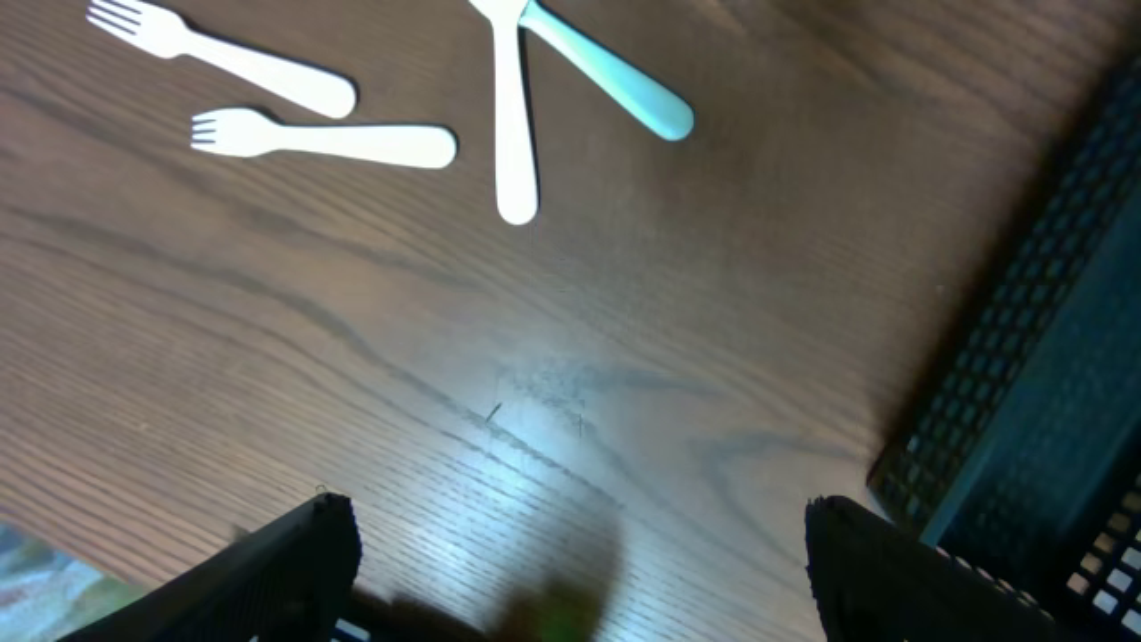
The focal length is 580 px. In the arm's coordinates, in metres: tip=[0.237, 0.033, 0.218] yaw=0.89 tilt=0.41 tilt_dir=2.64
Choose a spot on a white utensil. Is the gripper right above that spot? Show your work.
White utensil: pixel (514, 132)
Going straight down, the gripper lands at: (604, 360)
Gap right in the picture ≈ -0.050 m
Gap up in the picture ≈ 0.125 m
Picture right, in the arm's axes = (cos(yaw), sin(yaw)) = (cos(0.89), sin(0.89)) = (0.629, 0.777)
Picture up, in the arm's axes = (-sin(yaw), cos(yaw)) = (-0.777, 0.629)
Move = gap right × picture right + gap up × picture up = -0.050 × (0.629, 0.777) + 0.125 × (-0.777, 0.629) = (-0.129, 0.040) m
Target = tip + move = (0.237, 0.033) + (-0.129, 0.040) = (0.108, 0.073) m
Distance to move = √((-0.129)² + 0.040²) = 0.135 m
Lined up (within 0.02 m)? 0.135 ≥ 0.02, so no
